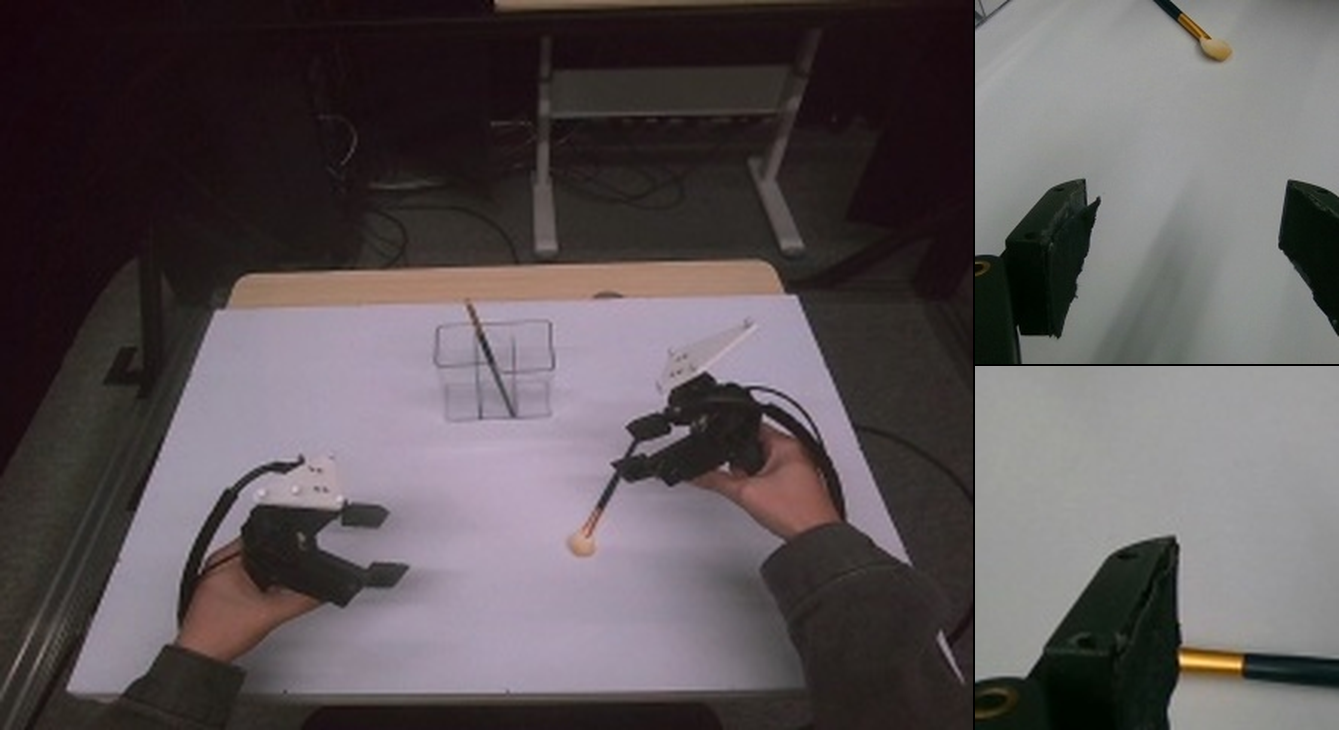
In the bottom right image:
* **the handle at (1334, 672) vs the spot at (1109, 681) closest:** The spot at (1109, 681).
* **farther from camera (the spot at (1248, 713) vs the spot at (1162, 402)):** The spot at (1162, 402).
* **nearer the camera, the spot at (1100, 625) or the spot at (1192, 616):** The spot at (1100, 625).
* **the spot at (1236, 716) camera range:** 18.3 centimetres.
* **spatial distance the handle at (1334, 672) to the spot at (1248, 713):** 2.7 centimetres.
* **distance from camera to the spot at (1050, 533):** 22.7 centimetres.
